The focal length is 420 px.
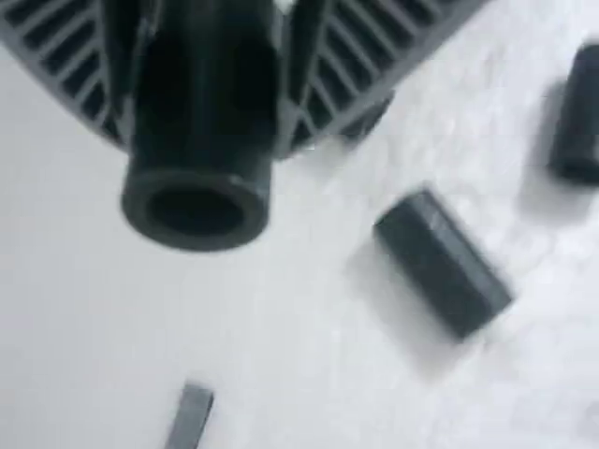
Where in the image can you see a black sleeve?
(197, 205)

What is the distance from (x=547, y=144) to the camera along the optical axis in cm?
20.1

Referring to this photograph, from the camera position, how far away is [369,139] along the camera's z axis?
0.667 feet

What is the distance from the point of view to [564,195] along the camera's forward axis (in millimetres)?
208

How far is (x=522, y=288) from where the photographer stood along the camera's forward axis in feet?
0.718

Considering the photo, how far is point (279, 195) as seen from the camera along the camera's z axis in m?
0.210

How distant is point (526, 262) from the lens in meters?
0.216

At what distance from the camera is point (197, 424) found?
0.237 metres
